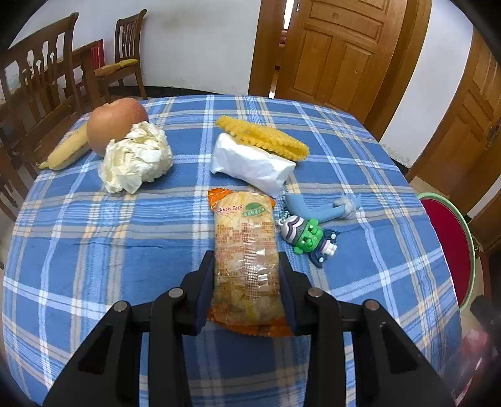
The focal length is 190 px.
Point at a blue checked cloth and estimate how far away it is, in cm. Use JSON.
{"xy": [125, 250], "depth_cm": 12.1}
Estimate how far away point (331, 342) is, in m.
0.048
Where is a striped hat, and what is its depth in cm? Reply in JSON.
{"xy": [292, 228], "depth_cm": 13.5}
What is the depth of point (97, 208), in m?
0.137
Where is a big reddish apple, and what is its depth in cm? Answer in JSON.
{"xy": [114, 121], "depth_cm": 13.8}
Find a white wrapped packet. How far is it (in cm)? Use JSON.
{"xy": [250, 164], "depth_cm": 15.7}
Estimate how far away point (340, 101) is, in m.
1.193
